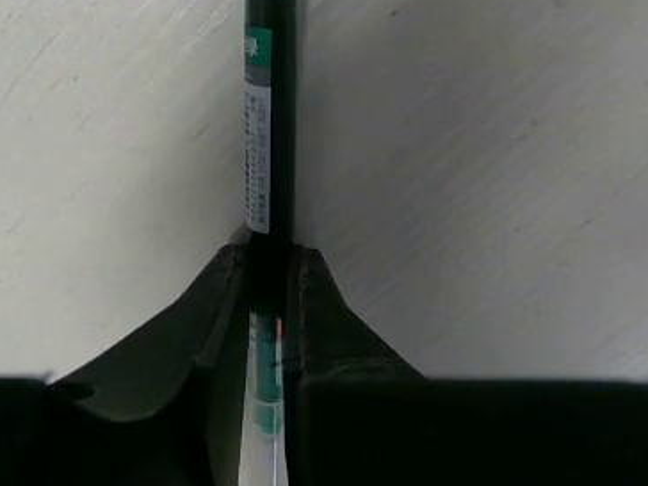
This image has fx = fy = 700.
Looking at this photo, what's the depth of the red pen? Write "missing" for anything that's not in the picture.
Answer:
missing
The green-capped pen and point (349, 346): which of them is farther from the lens? Write "missing" for anything that's not in the picture.
Answer:
The green-capped pen
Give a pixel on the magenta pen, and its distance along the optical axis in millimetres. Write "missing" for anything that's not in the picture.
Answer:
missing
